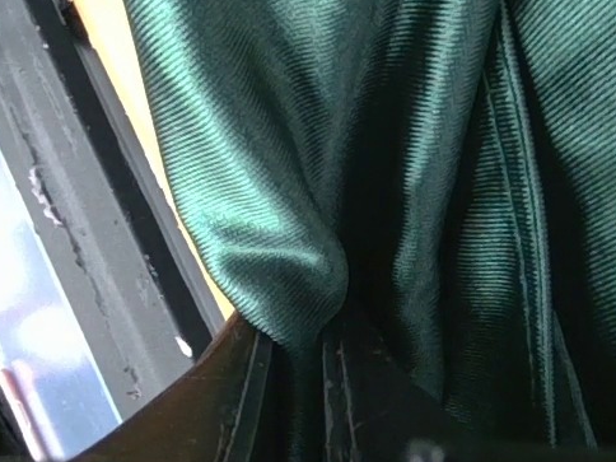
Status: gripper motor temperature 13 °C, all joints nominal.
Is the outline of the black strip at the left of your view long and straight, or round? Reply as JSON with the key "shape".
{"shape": "long and straight"}

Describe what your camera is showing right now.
Folded, finely ribbed fabric fills most of the view, with a seam running down its right side. On the left there is a worn dark strip or frame, with a yellowish edge beside it and a bright, bluish-white area beyond. Dark, blurry shapes that are probably your gripper's fingers are along the bottom edge.

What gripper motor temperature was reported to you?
13 °C

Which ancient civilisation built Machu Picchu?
Machu Picchu was built by the Inca in the 15th century.

The cloth at column 308, row 335 is how far from the camera?
118 mm from the camera.

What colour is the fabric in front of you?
The fabric is dark green with a slight teal tint.

